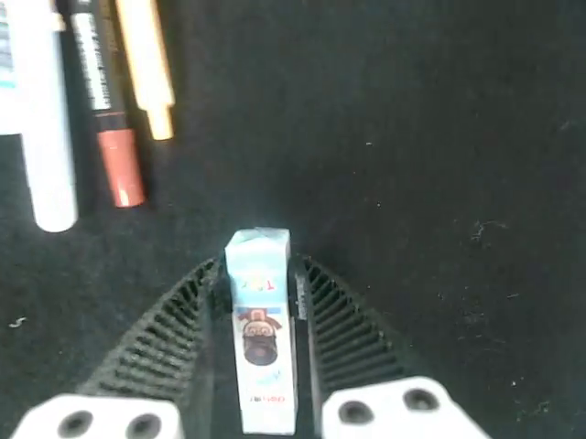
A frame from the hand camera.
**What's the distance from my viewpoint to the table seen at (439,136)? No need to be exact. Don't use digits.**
fifteen centimetres

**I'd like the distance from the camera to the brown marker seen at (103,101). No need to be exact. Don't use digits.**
thirteen centimetres

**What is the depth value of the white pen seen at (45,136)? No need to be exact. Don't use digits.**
thirteen centimetres

